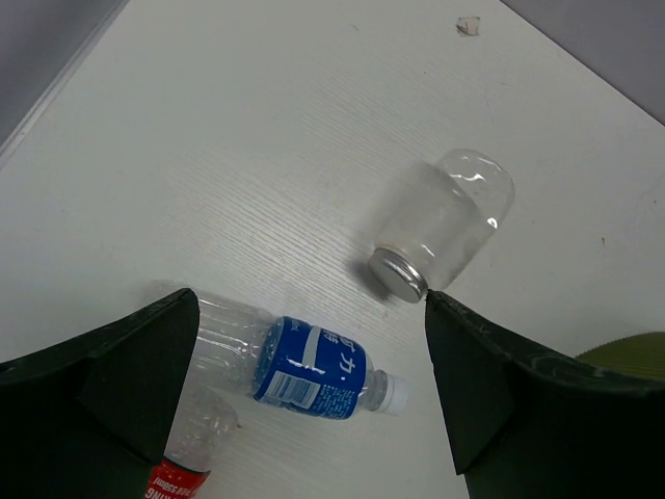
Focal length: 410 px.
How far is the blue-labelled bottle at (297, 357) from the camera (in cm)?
28.0
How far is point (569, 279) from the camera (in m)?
0.41
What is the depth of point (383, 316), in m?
0.36
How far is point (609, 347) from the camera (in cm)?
40.0
